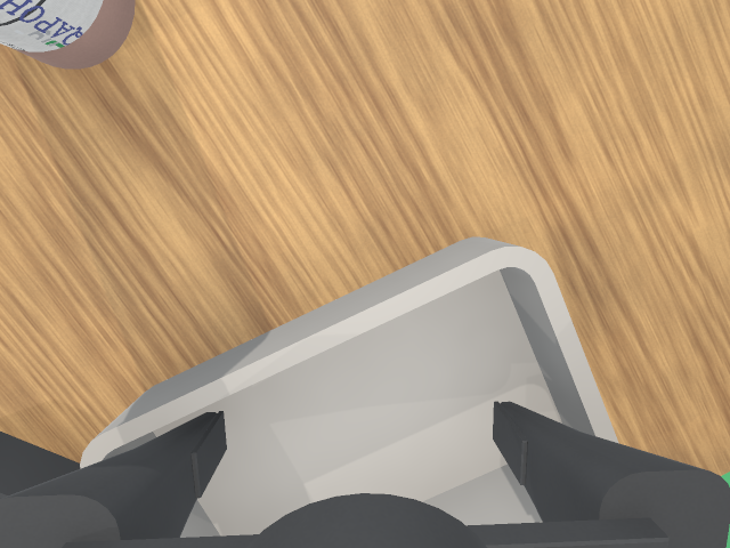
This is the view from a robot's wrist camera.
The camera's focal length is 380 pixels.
Operator: Give me the range from the camera to the point at (x=260, y=506). No need to be exact. Write numbers in words.
Robot: Sixteen centimetres.
Operator: what is distance between the tray at (x=383, y=394) and the point at (x=169, y=208)
No need to be exact. Write numbers in words.
Robot: Ten centimetres.
Operator: Distance from the point at (x=545, y=202) to the point at (x=179, y=58)? No need to be exact. Write numbers in words.
Robot: Fourteen centimetres.
Operator: Please report the distance between the lens and the tray at (x=383, y=394). No need to be exact. Write numbers in words.
Robot: Fifteen centimetres.
